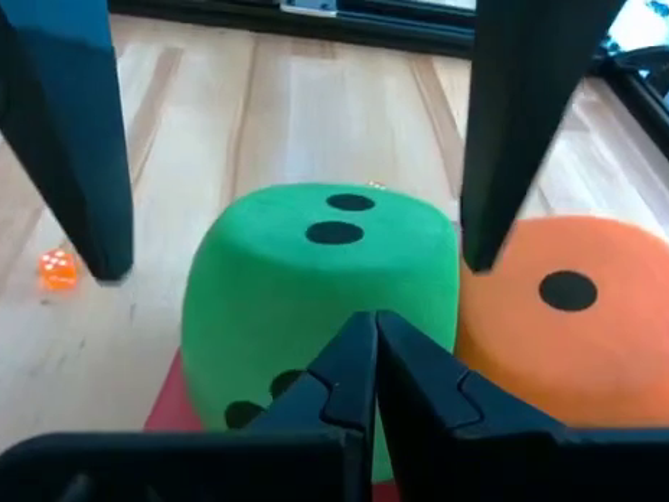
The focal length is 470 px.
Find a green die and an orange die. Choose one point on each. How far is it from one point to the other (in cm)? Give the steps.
Green die: pixel (320, 251), depth ≈ 12.7 cm
Orange die: pixel (55, 266), depth ≈ 22.0 cm
Difference across the image ≈ 12.9 cm
Depth difference = 22.0 - 12.7 = 9.3 cm
Total distance = √(difference across the image² + depth difference²) = √(12.9² + 9.3²) = 15.9 cm
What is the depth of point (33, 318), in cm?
21.2
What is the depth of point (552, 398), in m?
0.136
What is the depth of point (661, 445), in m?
0.035
